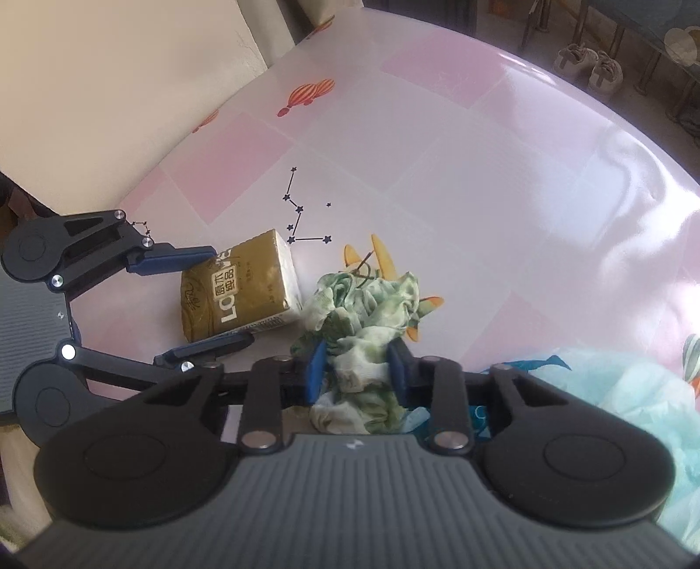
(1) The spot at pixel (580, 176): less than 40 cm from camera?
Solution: Yep
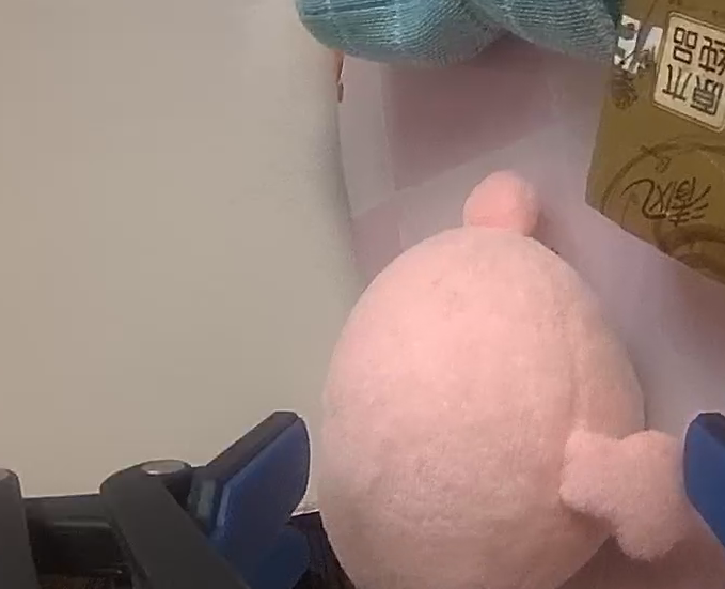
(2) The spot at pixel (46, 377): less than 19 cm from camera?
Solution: Nope
